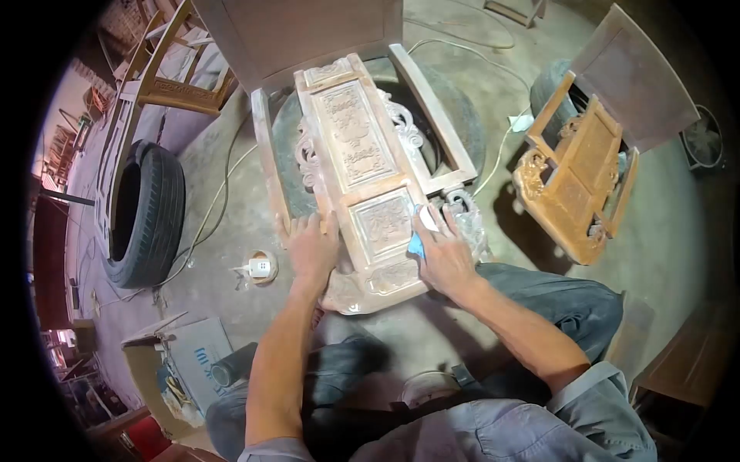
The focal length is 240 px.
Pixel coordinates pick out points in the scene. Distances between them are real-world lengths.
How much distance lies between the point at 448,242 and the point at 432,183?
5.41 inches

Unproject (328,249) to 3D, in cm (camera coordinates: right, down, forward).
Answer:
(-10.7, 2.3, 41.0)

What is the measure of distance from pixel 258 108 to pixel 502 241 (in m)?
0.766

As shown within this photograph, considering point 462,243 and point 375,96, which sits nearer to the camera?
point 462,243

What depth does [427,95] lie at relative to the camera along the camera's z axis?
0.470 meters

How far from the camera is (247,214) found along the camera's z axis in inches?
25.36

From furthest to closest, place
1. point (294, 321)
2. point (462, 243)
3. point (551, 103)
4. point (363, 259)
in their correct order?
1. point (551, 103)
2. point (363, 259)
3. point (462, 243)
4. point (294, 321)

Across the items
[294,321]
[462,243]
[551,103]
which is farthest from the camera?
[551,103]

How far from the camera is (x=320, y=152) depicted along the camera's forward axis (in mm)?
456

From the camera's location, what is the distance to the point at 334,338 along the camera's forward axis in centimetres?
54.4

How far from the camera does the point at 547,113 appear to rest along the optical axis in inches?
20.42

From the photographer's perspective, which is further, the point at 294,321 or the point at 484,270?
the point at 484,270

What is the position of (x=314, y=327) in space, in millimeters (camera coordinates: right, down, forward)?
(-196, 241, 573)

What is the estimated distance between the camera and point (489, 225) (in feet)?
2.206

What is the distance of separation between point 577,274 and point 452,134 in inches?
24.86

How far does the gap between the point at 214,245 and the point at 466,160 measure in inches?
30.23

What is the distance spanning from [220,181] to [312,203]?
469mm

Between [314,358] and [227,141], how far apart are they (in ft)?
2.558

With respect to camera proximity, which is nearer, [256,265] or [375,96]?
[375,96]

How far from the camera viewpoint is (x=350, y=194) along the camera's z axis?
17.73 inches

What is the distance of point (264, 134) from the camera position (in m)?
0.443

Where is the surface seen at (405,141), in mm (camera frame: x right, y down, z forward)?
(33, -197, 462)

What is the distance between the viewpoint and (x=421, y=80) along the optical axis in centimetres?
47.0
